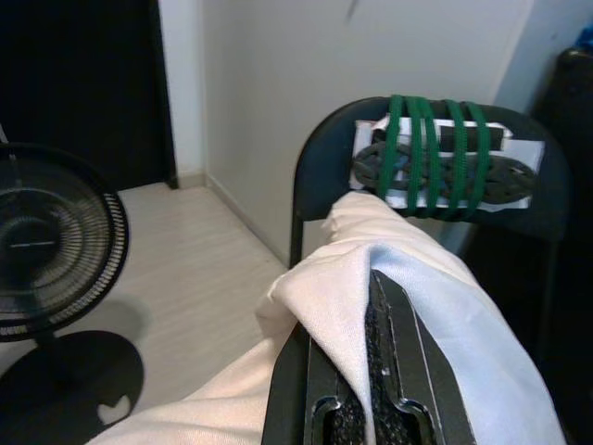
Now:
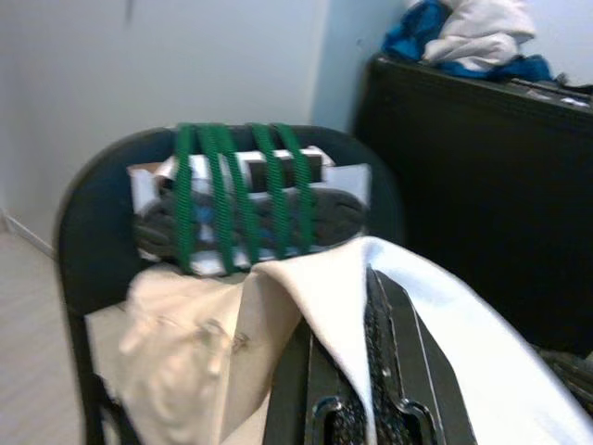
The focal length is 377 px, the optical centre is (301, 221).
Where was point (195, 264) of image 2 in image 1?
[388, 198]
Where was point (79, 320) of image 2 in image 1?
[300, 222]
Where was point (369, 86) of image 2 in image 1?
[555, 78]
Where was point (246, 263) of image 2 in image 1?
[425, 206]
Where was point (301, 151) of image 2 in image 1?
[486, 124]
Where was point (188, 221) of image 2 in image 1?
[390, 164]
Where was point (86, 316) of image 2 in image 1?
[304, 222]
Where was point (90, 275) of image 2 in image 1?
[313, 194]
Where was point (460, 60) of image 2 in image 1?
out of view
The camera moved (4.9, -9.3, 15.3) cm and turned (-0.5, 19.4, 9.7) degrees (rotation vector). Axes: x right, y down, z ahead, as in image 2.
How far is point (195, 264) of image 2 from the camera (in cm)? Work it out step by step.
Match in image 1: (388, 198)
Lens distortion: small
With the camera's turn undone = (388, 198) rotated by (0.5, -19.4, -9.7) degrees = (254, 192)
Shift in y = 192 − 264 = -72 px
Pixels from centre = 192 − 221 = -29 px
Depth = (focal length × move down − pixels from centre × move ahead) ÷ shift = (377 × (-9.3) − (-29) × 15.3) ÷ (-72) = (-3506.1 − (-443.7)) ÷ (-72) = -3062.4 ÷ (-72) = 42.5 cm
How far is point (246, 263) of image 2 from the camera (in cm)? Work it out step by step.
Match in image 1: (425, 206)
Lens distortion: small
With the camera's turn undone = (425, 206) rotated by (0.5, -19.4, -9.7) degrees = (289, 194)
Shift in y = 194 − 263 = -69 px
Pixels from centre = 194 − 221 = -27 px
Depth = (focal length × move down − pixels from centre × move ahead) ÷ shift = (377 × (-9.3) − (-27) × 15.3) ÷ (-69) = (-3506.1 − (-413.1)) ÷ (-69) = -3093 ÷ (-69) = 44.8 cm
